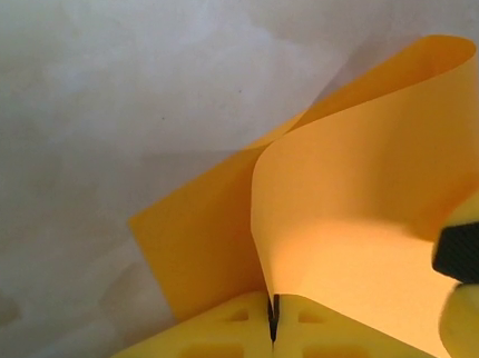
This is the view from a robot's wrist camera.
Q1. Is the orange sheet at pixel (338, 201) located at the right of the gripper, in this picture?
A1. yes

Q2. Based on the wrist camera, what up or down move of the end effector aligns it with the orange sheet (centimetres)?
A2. 1.6 centimeters up

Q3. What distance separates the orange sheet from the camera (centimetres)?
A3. roughly 10.6 centimeters

